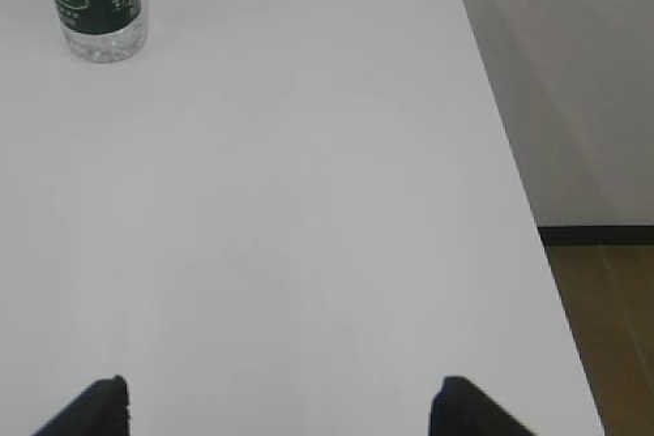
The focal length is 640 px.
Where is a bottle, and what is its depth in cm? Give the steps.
Position in the image: (99, 16)
Endpoints: (59, 20), (146, 20)
Size in pixels = 146 − 59 = 87 px
Actual size ≈ 5.7 cm
Distance = focal length × actual size ÷ size in pixels = 640 × 5.7 ÷ 87 = 41.9 cm
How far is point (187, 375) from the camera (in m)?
0.34
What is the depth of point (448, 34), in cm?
49.9
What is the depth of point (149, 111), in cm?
43.8
